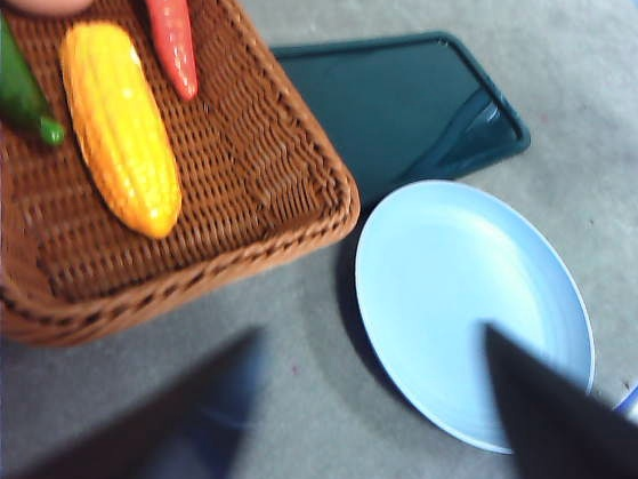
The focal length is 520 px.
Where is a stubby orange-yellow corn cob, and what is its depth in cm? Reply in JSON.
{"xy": [120, 128], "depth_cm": 28.0}
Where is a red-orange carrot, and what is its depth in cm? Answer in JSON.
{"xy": [166, 7], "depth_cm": 35.1}
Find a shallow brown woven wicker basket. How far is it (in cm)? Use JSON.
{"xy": [287, 181], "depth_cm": 34.0}
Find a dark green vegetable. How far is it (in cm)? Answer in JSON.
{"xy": [23, 90], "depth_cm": 28.8}
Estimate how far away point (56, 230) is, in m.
0.283
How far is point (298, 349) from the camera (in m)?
0.321
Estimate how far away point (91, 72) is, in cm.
28.8
